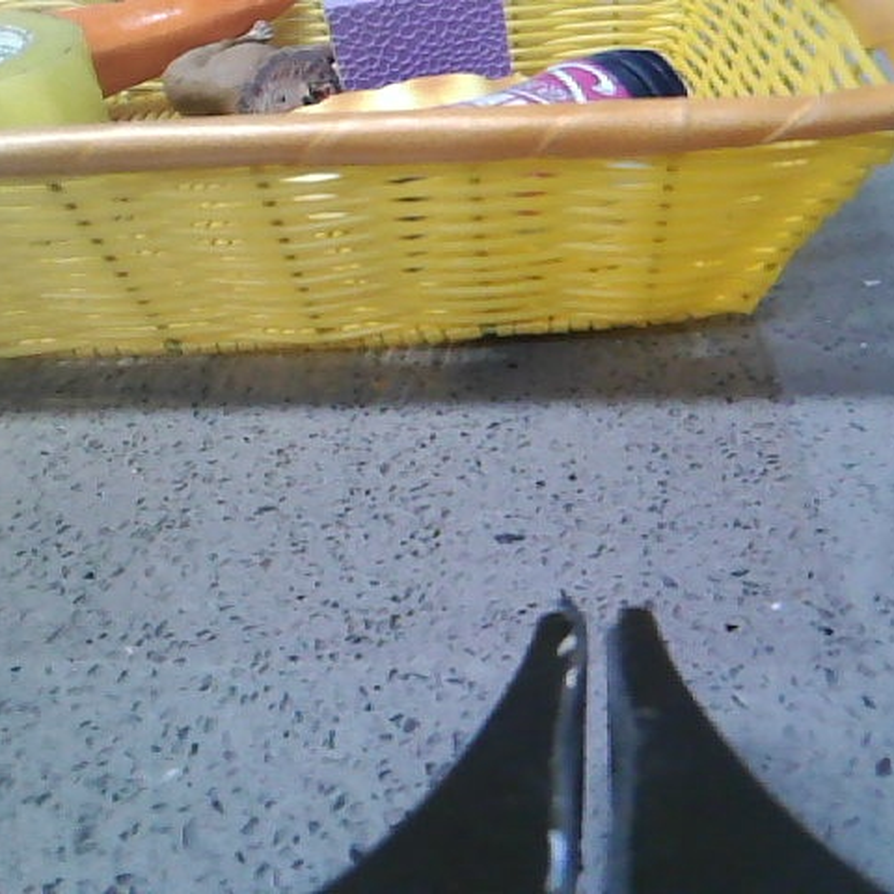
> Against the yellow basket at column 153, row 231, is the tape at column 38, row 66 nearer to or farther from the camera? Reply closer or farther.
Farther
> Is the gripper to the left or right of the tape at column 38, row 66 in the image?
Right
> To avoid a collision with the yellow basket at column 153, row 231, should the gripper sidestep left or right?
Right
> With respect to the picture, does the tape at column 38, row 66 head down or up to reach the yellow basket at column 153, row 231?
Down
